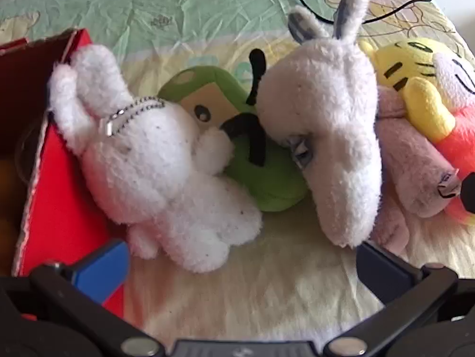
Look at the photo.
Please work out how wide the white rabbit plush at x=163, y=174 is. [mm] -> Looks like 77 mm.
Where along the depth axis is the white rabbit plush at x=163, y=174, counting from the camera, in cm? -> The depth is 19.5 cm.
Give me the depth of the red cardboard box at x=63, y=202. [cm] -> It's roughly 17.4 cm from the lens.
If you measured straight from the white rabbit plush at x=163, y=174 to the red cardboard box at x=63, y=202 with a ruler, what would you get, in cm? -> Estimated: 5.9 cm.
